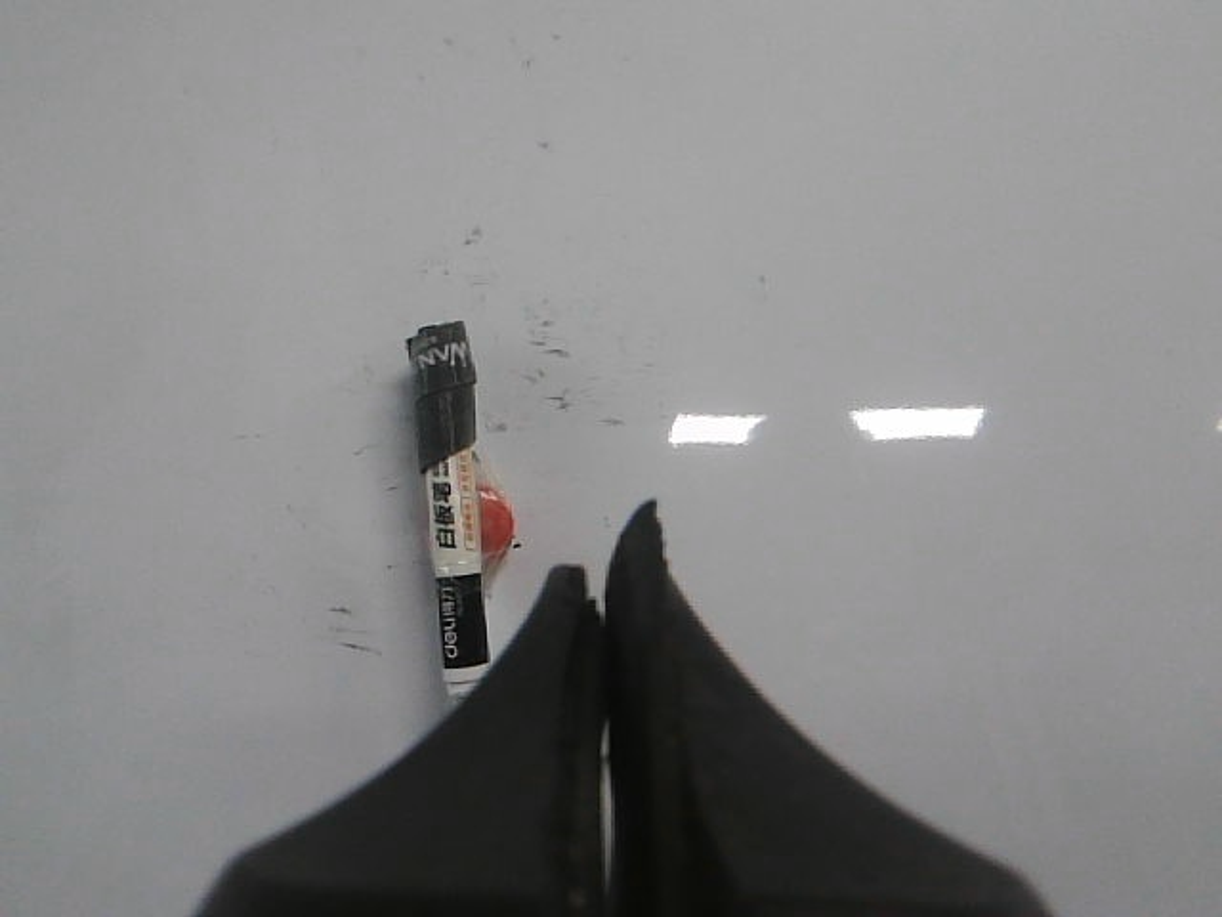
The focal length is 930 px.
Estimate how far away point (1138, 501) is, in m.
0.323
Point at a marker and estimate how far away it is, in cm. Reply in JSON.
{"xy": [440, 352], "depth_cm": 29.8}
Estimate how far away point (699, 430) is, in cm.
32.4
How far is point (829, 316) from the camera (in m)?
0.328
